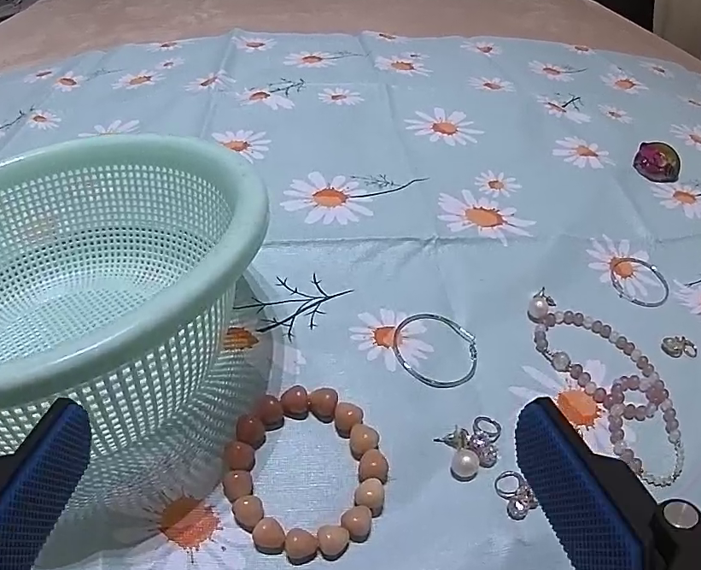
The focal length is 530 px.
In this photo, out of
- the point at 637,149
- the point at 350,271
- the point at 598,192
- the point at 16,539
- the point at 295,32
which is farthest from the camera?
the point at 295,32

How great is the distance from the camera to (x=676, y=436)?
0.216 meters

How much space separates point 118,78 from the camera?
0.530 meters

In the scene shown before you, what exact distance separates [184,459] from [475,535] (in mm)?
121

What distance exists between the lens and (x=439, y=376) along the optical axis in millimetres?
244

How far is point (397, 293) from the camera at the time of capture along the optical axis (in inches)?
11.17

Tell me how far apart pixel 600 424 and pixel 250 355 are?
170 mm

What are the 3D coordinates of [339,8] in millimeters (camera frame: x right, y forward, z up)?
(-11, 785, 455)

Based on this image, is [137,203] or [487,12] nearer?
[137,203]

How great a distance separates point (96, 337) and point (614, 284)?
0.950ft

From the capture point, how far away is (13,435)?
0.467 feet

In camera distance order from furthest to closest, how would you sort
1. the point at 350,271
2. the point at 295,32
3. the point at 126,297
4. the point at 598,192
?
the point at 295,32
the point at 598,192
the point at 350,271
the point at 126,297

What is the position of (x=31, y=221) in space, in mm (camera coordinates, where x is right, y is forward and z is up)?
(-188, 268, 36)

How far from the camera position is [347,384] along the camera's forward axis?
23.7 centimetres

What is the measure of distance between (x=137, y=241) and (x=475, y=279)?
0.648 feet

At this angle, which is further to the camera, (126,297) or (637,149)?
(637,149)

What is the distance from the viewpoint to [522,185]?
37.5 cm

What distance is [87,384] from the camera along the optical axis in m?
0.133

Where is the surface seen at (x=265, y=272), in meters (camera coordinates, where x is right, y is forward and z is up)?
(-0.047, 0.293, 0.007)

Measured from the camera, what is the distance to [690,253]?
324 mm

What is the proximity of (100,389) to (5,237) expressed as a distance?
0.180m

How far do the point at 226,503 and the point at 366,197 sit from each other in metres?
0.222

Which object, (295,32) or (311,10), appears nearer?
(295,32)
